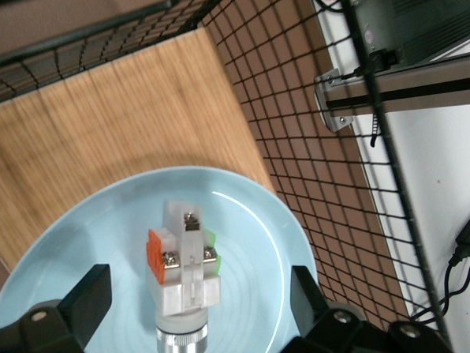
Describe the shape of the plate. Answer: The plate is round.
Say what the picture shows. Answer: A small clear and silver device with orange and green parts sits on a light blue plate on a wooden surface beside black wire mesh, with black gripper fingers at the bottom of the view.
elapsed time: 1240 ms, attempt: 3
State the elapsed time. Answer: 1240 ms
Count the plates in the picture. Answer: There is one plate.
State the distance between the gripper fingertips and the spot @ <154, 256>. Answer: Approx. 3.1 cm
